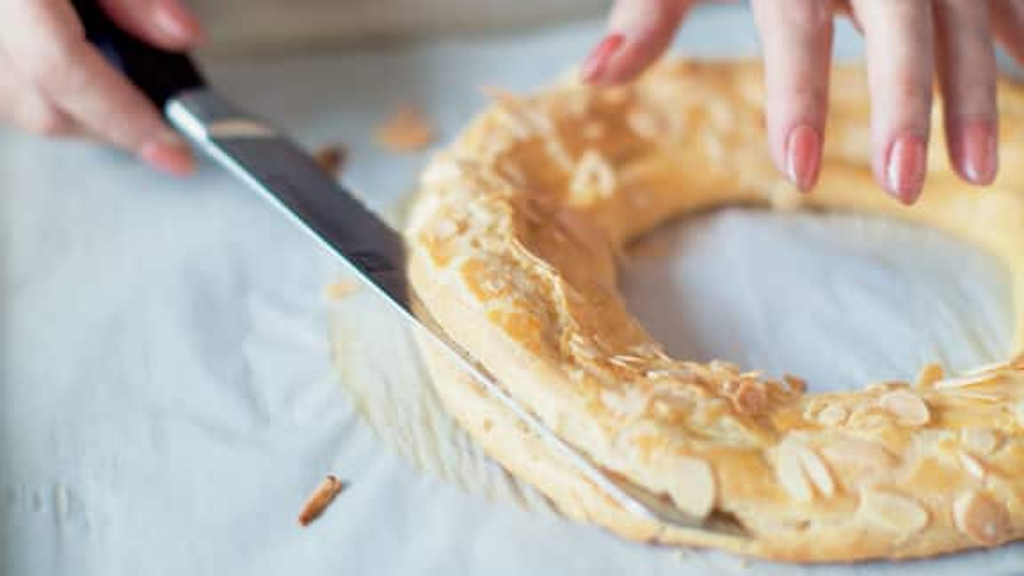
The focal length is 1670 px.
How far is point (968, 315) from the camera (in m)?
0.438
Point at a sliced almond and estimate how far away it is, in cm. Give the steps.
Pixel: (859, 456)
Edge pixels: (822, 450), (895, 461)
Size in the image = sqrt((895 - 822)**2 + (461 - 450)**2) = 74 px
True size ~ 1.6 cm
Depth = focal length * true size / size in the image = 1670 * 1.6 / 74 = 36.1 cm
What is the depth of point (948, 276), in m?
0.451
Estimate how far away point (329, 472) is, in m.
0.405
